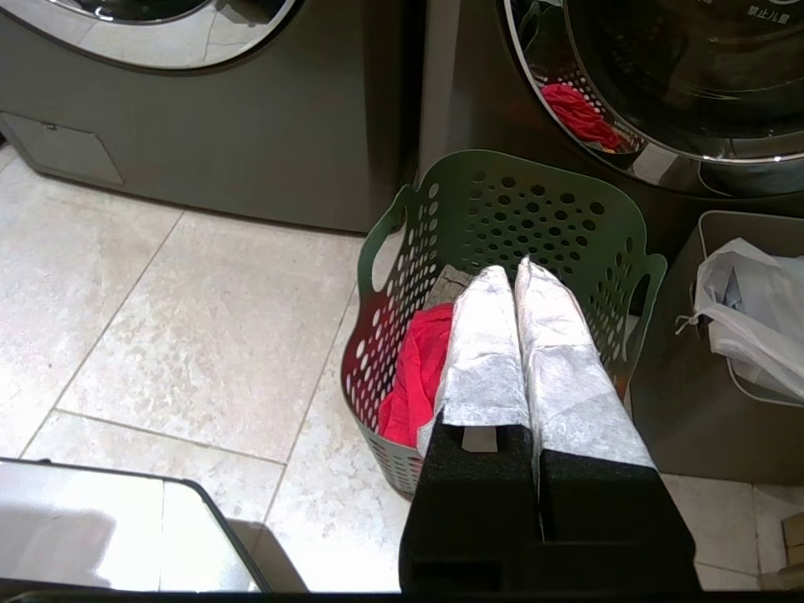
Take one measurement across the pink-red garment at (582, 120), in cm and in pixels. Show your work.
True size ≈ 10.9 cm
Opposite edges: (550, 85), (610, 150)
Apparent size = √((610 - 550)² + (150 - 85)²) = 88 px
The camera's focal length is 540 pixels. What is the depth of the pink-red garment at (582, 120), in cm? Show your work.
Distance from the camera = focal length × true size / apparent size = 540 × 10.9 / 88 = 66.9 cm
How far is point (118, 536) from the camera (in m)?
0.435
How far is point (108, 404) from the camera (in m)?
0.755
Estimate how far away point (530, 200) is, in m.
0.717
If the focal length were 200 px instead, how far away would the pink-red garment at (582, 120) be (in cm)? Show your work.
Distance from the camera = focal length × true size / apparent size = 200 × 10.9 / 88 = 24.8 cm
